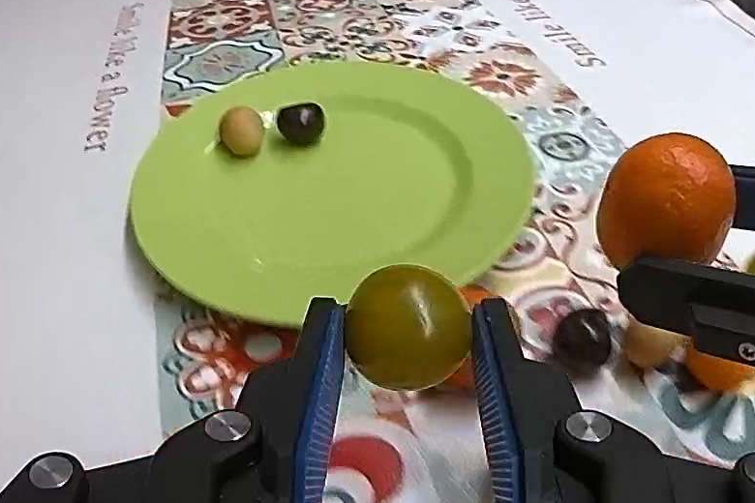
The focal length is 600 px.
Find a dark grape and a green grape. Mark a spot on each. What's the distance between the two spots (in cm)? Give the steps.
Dark grape: at (303, 124), depth: about 34.5 cm
Green grape: at (409, 325), depth: about 11.6 cm
Difference in the image plane: about 8.2 cm
Depth difference = 34.5 - 11.6 = 22.9 cm
Straight-line distance = sqrt(difference in the image plane^2 + depth difference^2) = sqrt(8.2^2 + 22.9^2) = 24.3 cm
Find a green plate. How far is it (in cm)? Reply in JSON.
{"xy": [395, 214], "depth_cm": 31.0}
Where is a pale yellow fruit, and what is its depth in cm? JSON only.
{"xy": [240, 132], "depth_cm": 33.7}
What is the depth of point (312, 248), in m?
0.290
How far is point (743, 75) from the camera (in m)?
0.452
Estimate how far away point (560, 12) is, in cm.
53.6
